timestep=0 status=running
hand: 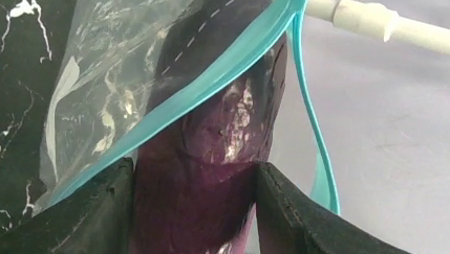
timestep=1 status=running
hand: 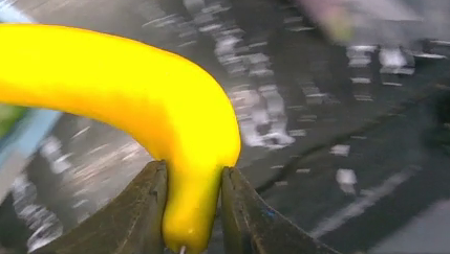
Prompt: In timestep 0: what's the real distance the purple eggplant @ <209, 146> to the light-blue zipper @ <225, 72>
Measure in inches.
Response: 0.9 in.

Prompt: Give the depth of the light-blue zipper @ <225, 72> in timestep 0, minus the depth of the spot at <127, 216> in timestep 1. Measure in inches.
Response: 1.5 in.

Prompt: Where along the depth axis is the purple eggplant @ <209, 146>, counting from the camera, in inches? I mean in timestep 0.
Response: 5.3 in.

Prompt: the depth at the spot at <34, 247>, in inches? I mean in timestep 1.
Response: 13.6 in.

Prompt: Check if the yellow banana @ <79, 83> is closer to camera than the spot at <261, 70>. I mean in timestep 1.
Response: Yes.

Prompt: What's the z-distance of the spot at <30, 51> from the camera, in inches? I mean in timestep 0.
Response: 12.8 in.

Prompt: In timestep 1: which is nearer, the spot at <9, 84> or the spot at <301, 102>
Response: The spot at <9, 84>.

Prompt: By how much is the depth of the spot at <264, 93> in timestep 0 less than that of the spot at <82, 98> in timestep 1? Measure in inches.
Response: 1.1 in.

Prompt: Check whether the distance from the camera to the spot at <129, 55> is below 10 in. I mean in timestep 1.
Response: Yes.

